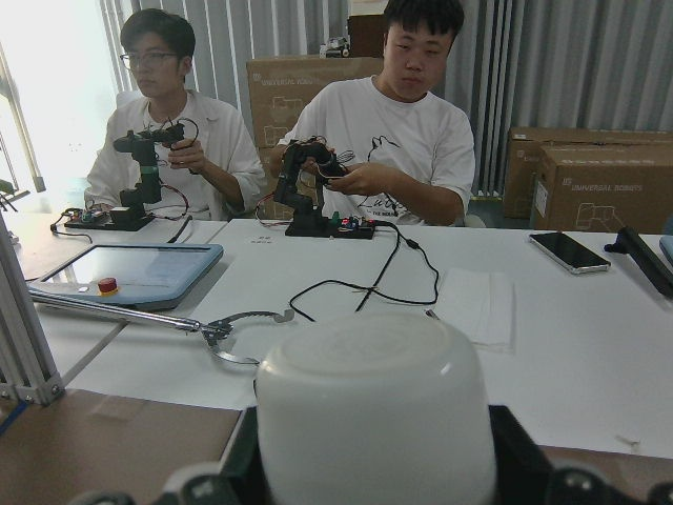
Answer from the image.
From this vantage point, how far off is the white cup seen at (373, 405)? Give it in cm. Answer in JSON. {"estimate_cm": 10.5}
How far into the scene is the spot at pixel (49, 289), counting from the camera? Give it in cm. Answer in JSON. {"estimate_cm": 85.1}
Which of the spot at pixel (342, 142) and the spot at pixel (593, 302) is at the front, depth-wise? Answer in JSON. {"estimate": "spot at pixel (593, 302)"}
